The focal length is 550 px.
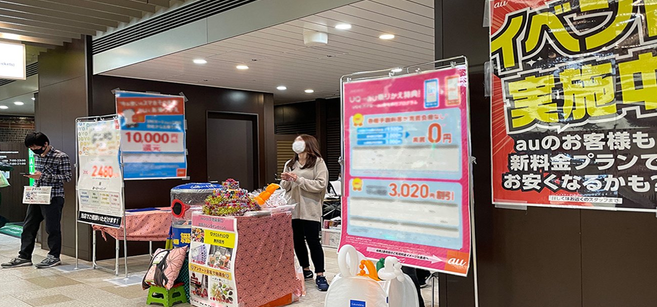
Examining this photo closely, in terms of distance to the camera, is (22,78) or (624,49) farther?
(22,78)

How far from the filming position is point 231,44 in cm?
511

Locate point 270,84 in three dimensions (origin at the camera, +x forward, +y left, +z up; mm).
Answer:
(7731, 818, 972)

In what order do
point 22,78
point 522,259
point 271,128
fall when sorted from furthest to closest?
1. point 271,128
2. point 22,78
3. point 522,259

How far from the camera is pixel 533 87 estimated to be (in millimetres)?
2852

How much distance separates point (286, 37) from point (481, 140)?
7.78ft

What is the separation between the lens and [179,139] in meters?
7.05

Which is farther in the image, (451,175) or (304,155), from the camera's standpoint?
(304,155)

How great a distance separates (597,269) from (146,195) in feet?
18.1

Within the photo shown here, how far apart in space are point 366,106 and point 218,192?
5.34 ft

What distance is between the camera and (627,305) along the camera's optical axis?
2.60 m

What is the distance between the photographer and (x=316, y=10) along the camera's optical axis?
4111mm

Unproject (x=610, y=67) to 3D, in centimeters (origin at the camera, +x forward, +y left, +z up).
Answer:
(259, -132, 40)

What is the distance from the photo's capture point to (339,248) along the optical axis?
3.17m

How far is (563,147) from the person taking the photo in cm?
275

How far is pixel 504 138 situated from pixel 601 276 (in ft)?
2.72

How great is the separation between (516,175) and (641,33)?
0.90 meters

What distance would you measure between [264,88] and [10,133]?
9.02 m

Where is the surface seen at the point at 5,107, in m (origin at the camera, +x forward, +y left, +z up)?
(11.60, 6.81, 0.98)

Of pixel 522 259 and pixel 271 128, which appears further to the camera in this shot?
pixel 271 128

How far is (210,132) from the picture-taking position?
7.88 metres

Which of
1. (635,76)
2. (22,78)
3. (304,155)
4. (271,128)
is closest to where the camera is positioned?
(635,76)

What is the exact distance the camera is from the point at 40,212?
6.38m
